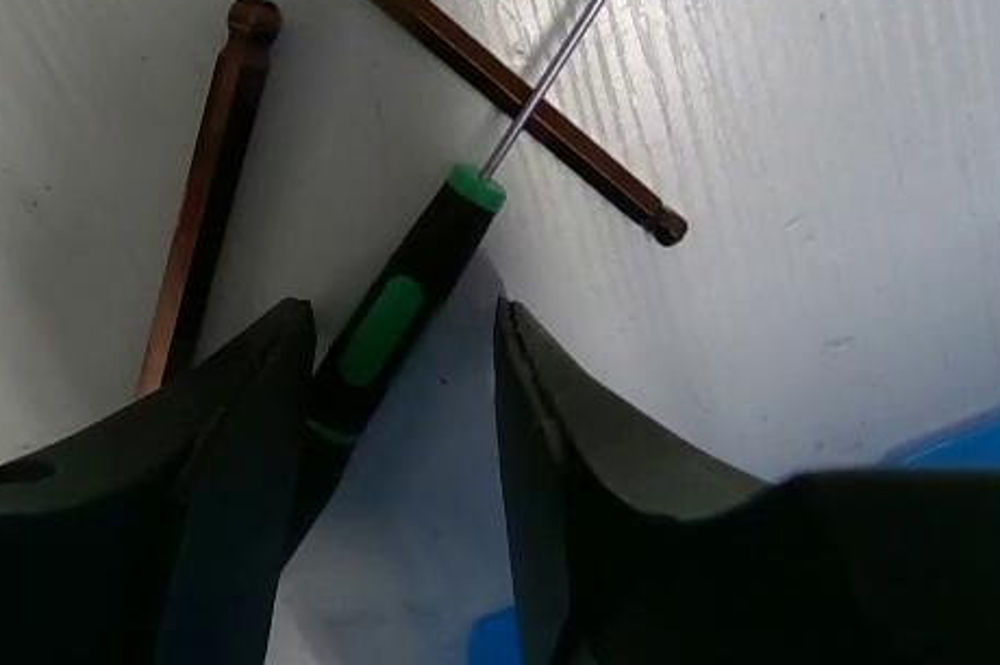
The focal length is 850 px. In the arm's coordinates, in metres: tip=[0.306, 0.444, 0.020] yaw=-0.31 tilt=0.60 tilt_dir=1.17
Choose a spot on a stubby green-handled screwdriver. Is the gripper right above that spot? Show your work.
Stubby green-handled screwdriver: pixel (425, 268)
Where the gripper would land: (401, 320)
Offset right in the image ≈ 0.004 m
Offset up in the image ≈ 0.012 m
Image right, in the arm's axes = (cos(yaw), sin(yaw)) = (cos(-0.31), sin(-0.31)) = (0.952, -0.305)
Image up, in the arm's axes = (-sin(yaw), cos(yaw)) = (0.305, 0.952)
Move = offset right · image right + offset up · image up = 0.004 · (0.952, -0.305) + 0.012 · (0.305, 0.952) = (0.007, 0.010) m
Target = tip + move = (0.306, 0.444) + (0.007, 0.010) = (0.313, 0.454) m
Length of the move = √(0.007² + 0.010²) = 0.012 m
Lined up (within 0.02 m)? 0.012 < 0.02, so yes
